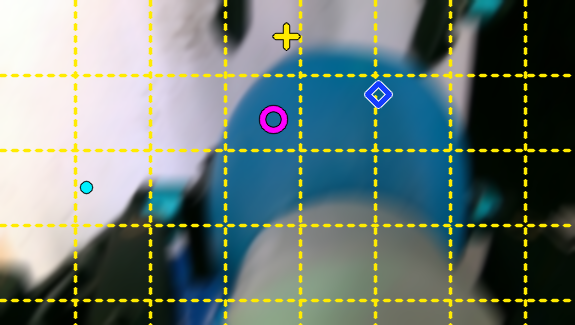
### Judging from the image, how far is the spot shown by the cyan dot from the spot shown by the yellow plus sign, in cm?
Roughly 25.9 centimetres.

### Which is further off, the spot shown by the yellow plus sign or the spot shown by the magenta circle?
The spot shown by the yellow plus sign.

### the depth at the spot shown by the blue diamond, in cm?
Roughly 7.8 centimetres.

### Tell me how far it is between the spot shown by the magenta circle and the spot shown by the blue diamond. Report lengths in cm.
Roughly 2.9 centimetres.

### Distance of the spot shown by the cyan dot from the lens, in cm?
Roughly 30.9 centimetres.

